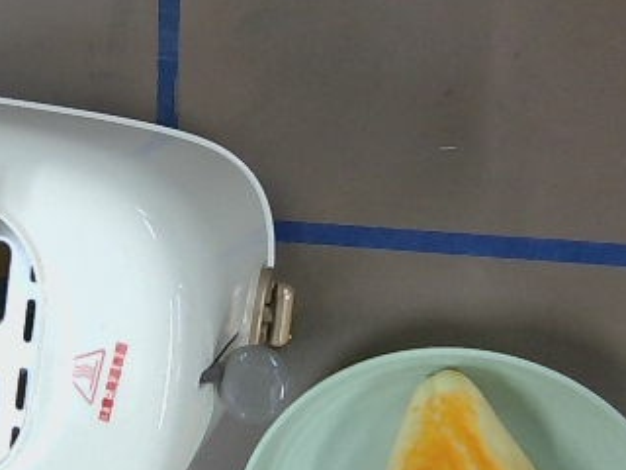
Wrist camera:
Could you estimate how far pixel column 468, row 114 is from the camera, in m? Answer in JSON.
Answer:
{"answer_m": 0.405}
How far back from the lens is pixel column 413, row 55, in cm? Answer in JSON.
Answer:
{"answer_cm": 40.2}
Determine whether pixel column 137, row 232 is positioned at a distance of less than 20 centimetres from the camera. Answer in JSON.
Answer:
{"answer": false}
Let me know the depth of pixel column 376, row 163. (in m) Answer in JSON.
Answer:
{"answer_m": 0.412}
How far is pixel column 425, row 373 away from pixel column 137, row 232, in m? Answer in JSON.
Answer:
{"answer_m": 0.196}
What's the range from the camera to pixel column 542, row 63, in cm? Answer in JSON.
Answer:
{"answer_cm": 39.8}
